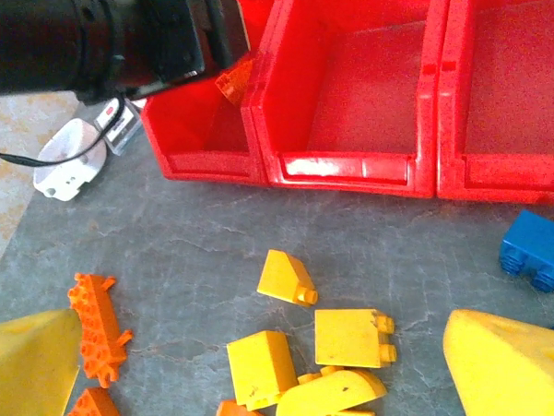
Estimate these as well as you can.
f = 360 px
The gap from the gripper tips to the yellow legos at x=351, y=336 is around 14.1cm.
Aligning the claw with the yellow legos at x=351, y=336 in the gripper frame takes 5.2cm right and 9.8cm down.
